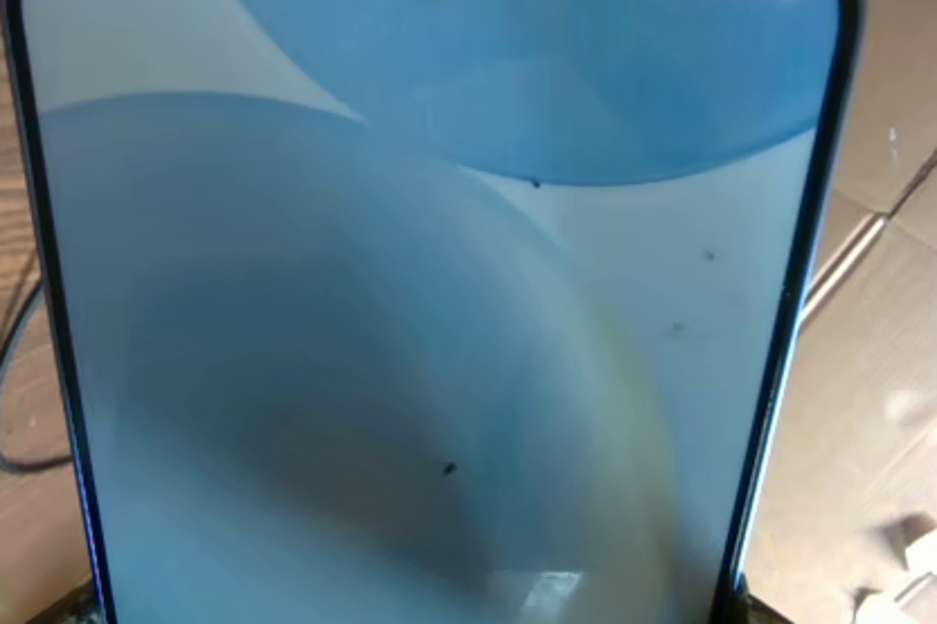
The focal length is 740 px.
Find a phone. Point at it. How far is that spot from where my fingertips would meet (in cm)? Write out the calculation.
Where the fingertips would meet: at (416, 623), depth ≈ 9.5 cm
Phone: at (429, 181), depth ≈ 6.9 cm
Ahead = object depth - fingertip depth = 6.9 - 9.5 = -2.6 cm
Right of the fingertips ≈ 0.1 cm
Down from the fingertips ≈ -5.1 cm
Straight-line distance = √(ahead² + right² + down²) = √((-2.6)² + 0.1² + (-5.1)²) = 5.7 cm
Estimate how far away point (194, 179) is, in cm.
6.9
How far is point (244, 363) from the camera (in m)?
0.075
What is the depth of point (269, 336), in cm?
7.4
